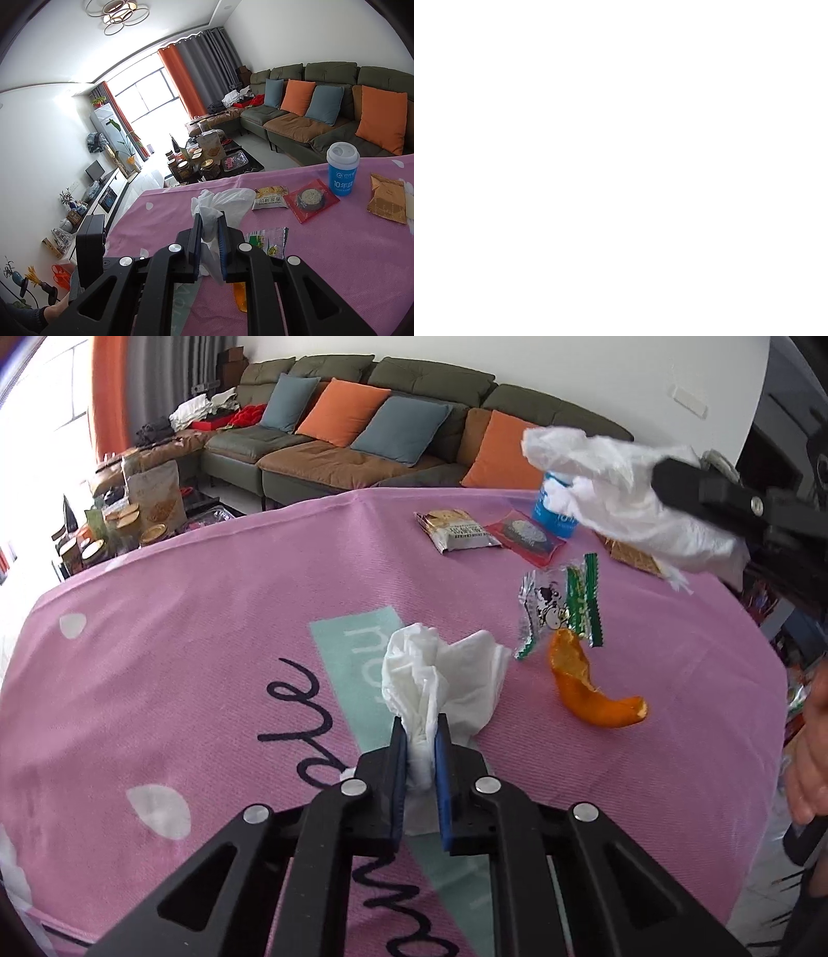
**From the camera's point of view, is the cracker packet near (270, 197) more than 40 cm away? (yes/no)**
No.

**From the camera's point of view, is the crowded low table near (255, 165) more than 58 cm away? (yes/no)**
Yes.

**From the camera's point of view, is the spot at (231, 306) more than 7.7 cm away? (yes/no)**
Yes.

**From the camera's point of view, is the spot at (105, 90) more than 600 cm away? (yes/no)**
No.

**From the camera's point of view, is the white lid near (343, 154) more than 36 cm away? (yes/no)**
No.

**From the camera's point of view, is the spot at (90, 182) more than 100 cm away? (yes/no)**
Yes.

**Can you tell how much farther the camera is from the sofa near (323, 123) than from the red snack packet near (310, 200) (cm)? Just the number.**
72.7

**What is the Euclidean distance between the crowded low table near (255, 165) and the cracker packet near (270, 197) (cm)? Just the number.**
66.0

